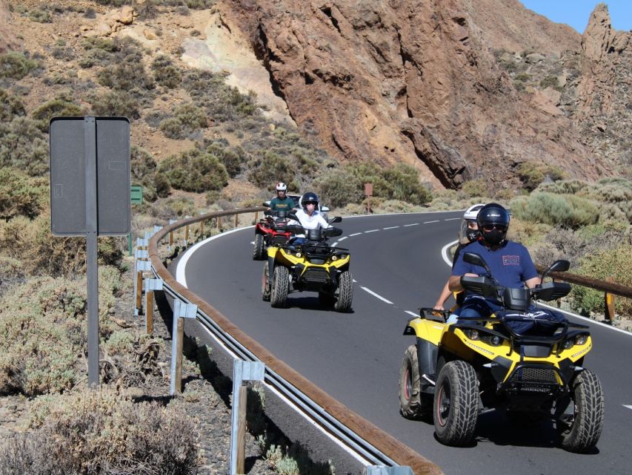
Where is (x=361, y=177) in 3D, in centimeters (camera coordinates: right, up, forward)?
(287, 373, 5134)

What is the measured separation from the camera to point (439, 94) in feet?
199

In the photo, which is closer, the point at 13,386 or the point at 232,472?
the point at 232,472

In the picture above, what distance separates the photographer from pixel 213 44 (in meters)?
67.0

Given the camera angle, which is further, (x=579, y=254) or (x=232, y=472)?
(x=579, y=254)

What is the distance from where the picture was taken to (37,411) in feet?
21.7

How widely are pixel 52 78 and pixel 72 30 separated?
33.2 feet

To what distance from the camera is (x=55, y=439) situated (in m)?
5.29

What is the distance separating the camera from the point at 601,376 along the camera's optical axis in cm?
964

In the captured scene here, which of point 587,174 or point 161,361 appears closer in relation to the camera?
point 161,361

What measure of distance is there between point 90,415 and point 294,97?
56544 millimetres

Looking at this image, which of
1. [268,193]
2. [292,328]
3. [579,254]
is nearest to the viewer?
[292,328]

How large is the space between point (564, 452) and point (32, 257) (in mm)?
11860

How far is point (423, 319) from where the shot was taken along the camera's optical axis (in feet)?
23.6

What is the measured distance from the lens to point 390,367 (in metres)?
9.53

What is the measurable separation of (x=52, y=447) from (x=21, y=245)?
11.8 meters

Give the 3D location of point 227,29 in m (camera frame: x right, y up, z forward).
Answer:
(-7.27, 16.99, 67.28)

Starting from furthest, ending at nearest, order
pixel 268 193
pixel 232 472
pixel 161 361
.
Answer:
pixel 268 193
pixel 161 361
pixel 232 472

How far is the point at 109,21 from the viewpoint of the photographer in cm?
6790

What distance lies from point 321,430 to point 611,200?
35991mm

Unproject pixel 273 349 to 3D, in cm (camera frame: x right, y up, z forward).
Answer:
(-53, -137, 1012)

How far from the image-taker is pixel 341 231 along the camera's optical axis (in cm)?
1384

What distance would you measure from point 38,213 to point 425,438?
1524cm
